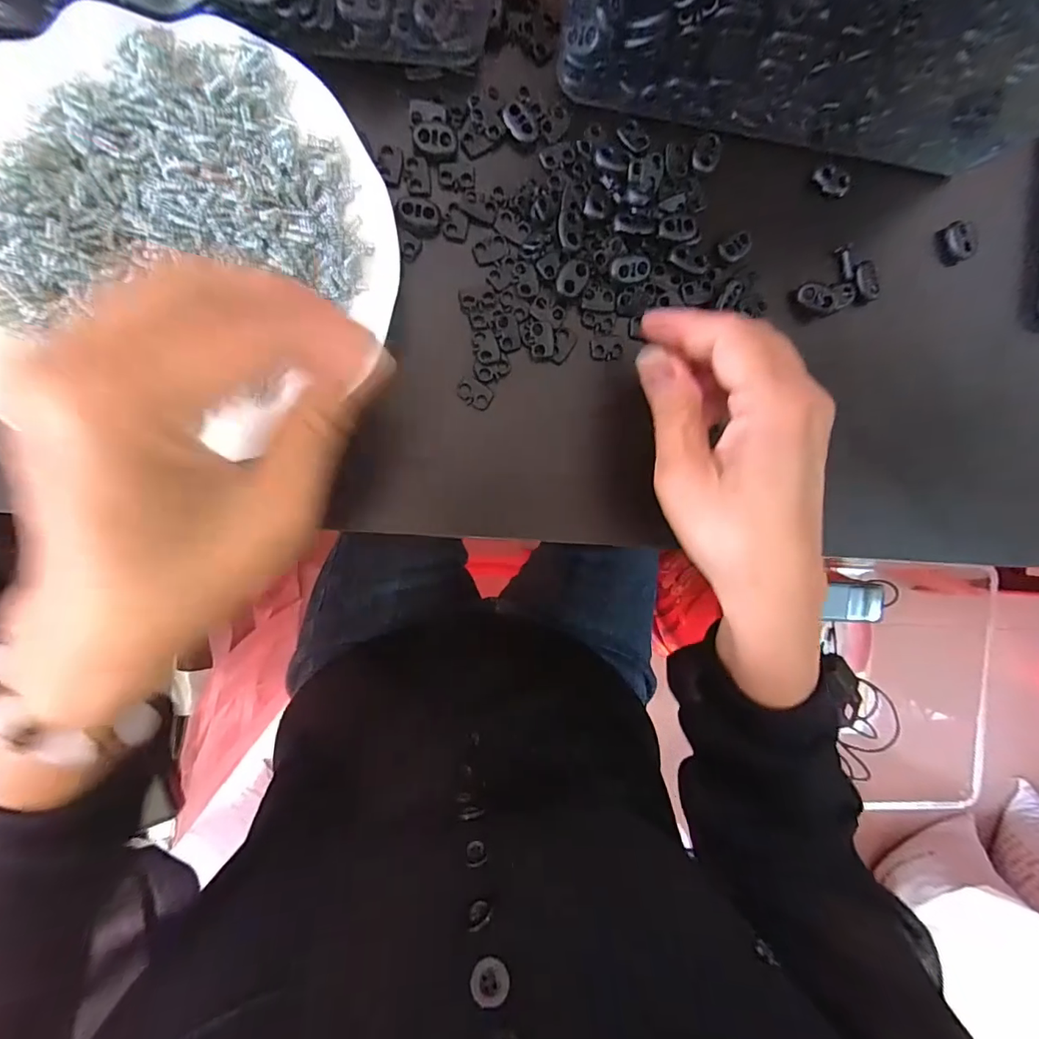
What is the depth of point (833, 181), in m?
0.280
